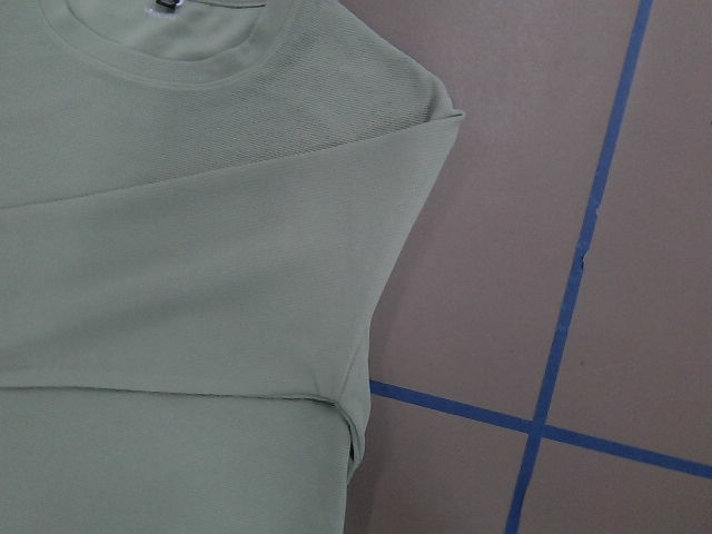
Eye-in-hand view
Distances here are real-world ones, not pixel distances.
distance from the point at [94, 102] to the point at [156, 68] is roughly 5.3 cm
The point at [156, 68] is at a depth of 38.9 cm.
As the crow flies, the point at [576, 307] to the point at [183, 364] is 29.8 cm.
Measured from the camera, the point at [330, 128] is 39.3 cm away.
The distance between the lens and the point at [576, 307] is 39.3 cm.
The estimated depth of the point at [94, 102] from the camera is 38.5 cm.
